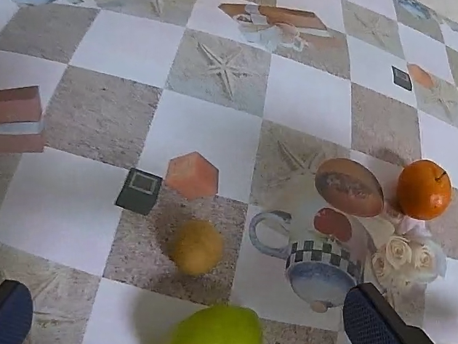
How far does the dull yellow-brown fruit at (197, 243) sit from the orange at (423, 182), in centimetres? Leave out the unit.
15.1
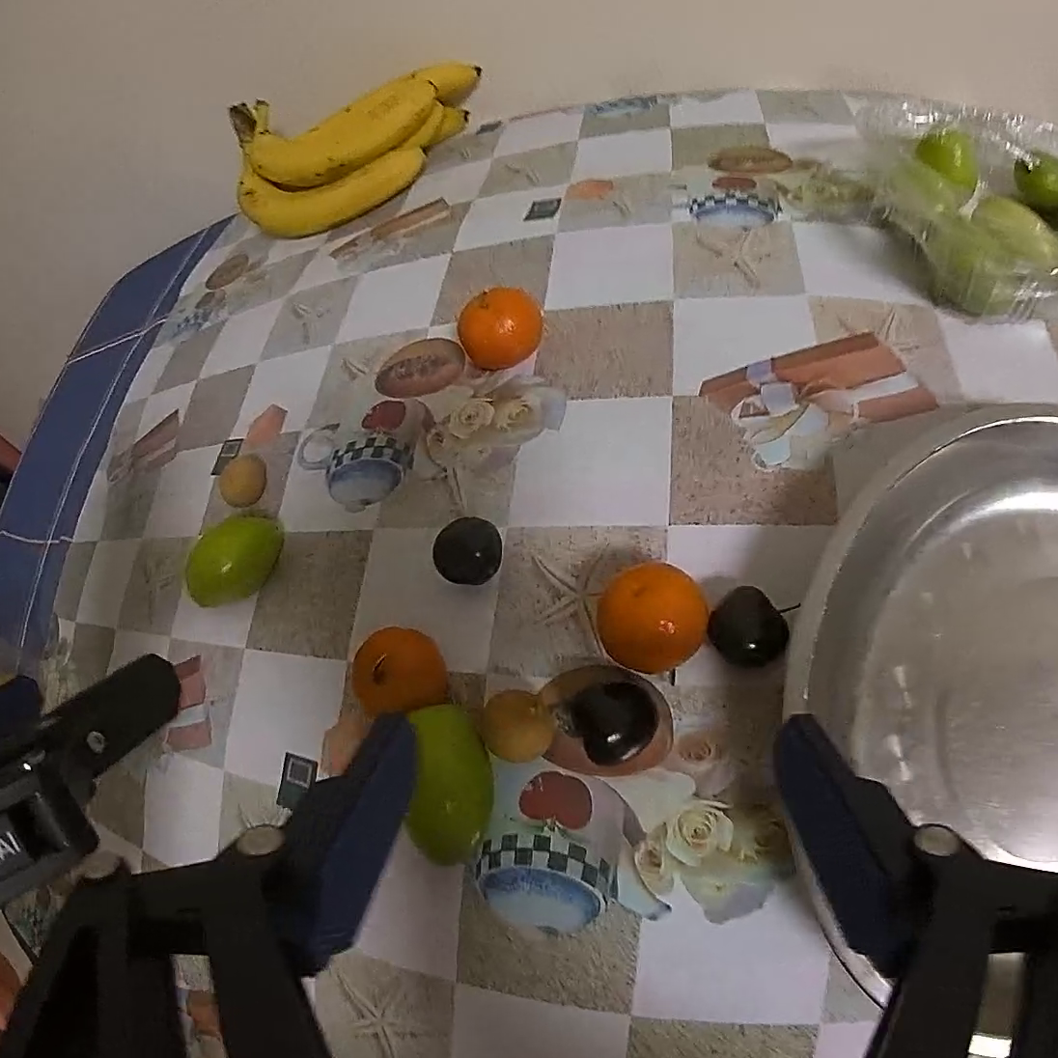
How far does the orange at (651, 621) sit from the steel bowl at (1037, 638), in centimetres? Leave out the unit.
15.1
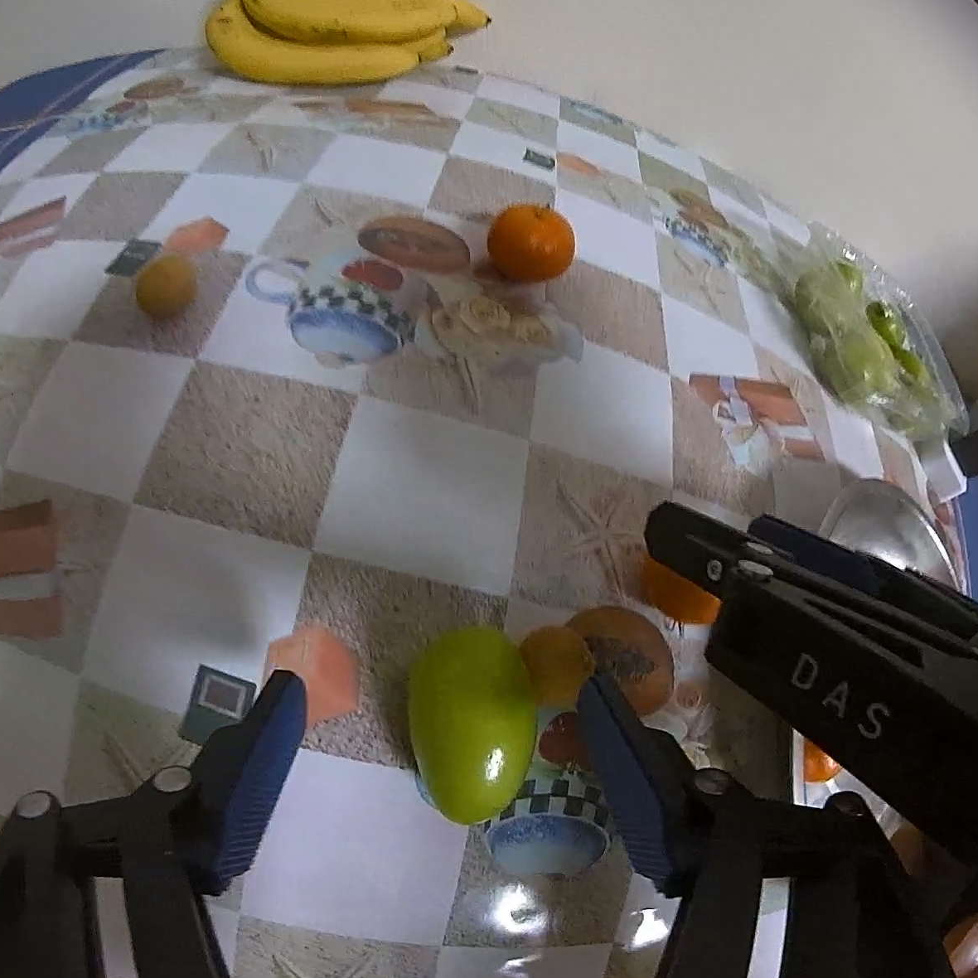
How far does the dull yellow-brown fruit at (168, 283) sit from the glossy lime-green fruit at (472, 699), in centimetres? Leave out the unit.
18.3
